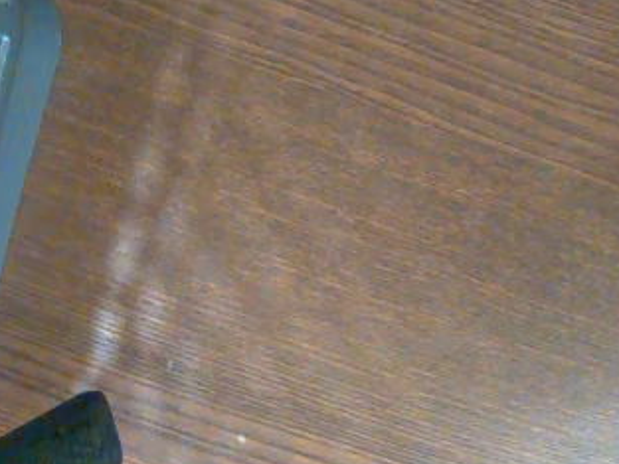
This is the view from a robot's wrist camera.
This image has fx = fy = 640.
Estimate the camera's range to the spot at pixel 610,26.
About 22.7 centimeters.
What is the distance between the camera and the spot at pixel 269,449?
Looks like 28.5 centimeters.
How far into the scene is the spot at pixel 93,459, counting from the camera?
9.9 centimeters from the camera.
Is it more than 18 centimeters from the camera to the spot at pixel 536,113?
Yes.
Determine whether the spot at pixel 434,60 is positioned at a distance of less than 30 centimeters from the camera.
Yes.
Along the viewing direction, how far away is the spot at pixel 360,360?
Roughly 26.9 centimeters from the viewpoint.
